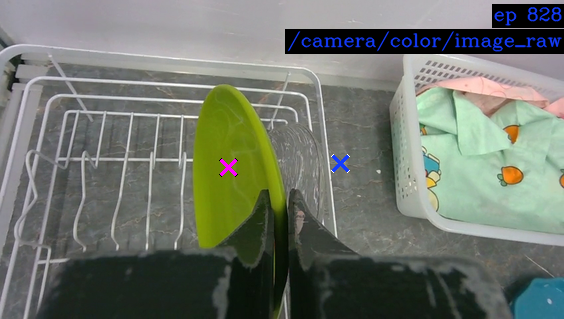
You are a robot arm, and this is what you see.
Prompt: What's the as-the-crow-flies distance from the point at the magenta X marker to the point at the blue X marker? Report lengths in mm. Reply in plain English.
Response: Estimated: 266 millimeters.

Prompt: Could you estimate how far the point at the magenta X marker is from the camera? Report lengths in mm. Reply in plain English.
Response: About 195 millimeters.

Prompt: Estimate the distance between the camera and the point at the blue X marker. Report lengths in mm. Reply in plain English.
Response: 432 millimeters from the camera.

